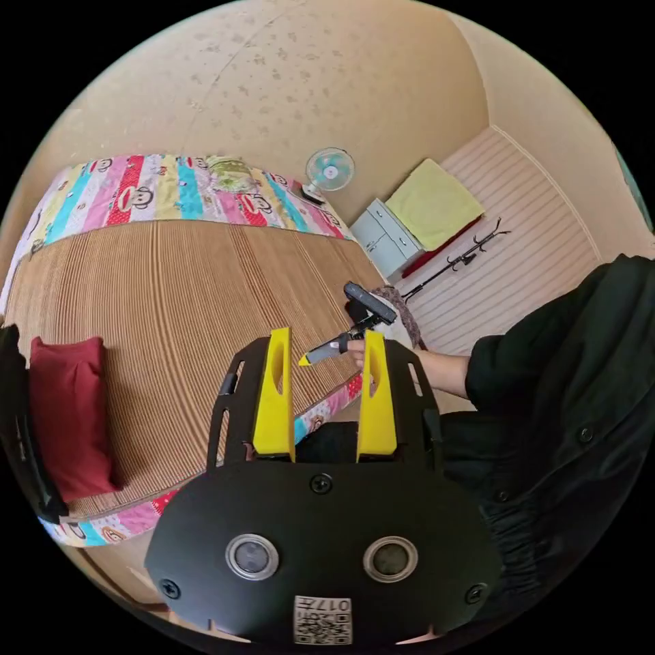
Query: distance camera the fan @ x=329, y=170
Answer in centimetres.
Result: 127.4 cm
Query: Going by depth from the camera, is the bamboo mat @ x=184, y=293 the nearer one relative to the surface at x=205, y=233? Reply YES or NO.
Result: YES
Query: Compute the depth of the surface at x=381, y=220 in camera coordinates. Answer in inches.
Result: 92.2 in
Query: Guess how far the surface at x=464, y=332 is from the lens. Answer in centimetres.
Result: 244.7 cm
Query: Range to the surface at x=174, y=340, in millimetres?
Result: 423 mm
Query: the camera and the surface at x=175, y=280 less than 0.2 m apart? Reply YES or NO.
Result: NO
